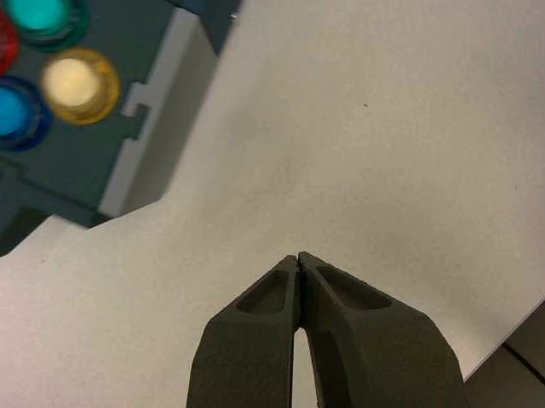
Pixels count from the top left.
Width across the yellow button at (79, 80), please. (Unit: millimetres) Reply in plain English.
For the yellow button at (79, 80), the width is 31 millimetres.
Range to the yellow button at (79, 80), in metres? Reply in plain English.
The yellow button at (79, 80) has a depth from the camera of 0.154 metres.
